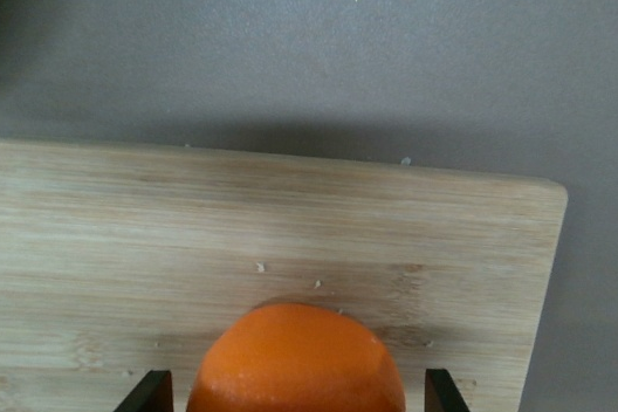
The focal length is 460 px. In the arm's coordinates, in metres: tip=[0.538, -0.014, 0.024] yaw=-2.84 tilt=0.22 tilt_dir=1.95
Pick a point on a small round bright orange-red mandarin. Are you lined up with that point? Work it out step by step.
Small round bright orange-red mandarin: pixel (296, 400)
Going straight down, the gripper lands at: (299, 381)
Offset right in the picture ≈ 0.001 m
Offset up in the picture ≈ 0.016 m (measured parallel to the ground, though from here the point appears below the landing spot)
Picture right, in the arm's axes = (cos(yaw), sin(yaw)) = (cos(-2.84), sin(-2.84)) = (-0.955, -0.297)
Picture up, in the arm's axes = (-sin(yaw), cos(yaw)) = (0.297, -0.955)
Move = offset right × picture right + offset up × picture up = 0.001 × (-0.955, -0.297) + 0.016 × (0.297, -0.955) = (0.004, -0.016) m
Target = tip + move = (0.538, -0.014) + (0.004, -0.016) = (0.542, -0.030) m
Distance to move = √(0.004² + (-0.016)²) = 0.016 m
Lined up (within 0.02 m)? 0.016 < 0.02, so yes
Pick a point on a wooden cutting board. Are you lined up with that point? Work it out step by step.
Wooden cutting board: pixel (104, 260)
Going straight down, the gripper lands at: (299, 381)
Offset right in the picture ≈ -0.072 m
Offset up in the picture ≈ 0.041 m
Picture right, in the arm's axes = (cos(yaw), sin(yaw)) = (cos(-2.84), sin(-2.84)) = (-0.955, -0.297)
Picture up, in the arm's axes = (-sin(yaw), cos(yaw)) = (0.297, -0.955)
Move = offset right × picture right + offset up × picture up = -0.072 × (-0.955, -0.297) + 0.041 × (0.297, -0.955) = (0.081, -0.018) m
Target = tip + move = (0.538, -0.014) + (0.081, -0.018) = (0.619, -0.032) m
Distance to move = √(0.081² + (-0.018)²) = 0.083 m
Lined up (within 0.02 m)? 0.083 ≥ 0.02, so no
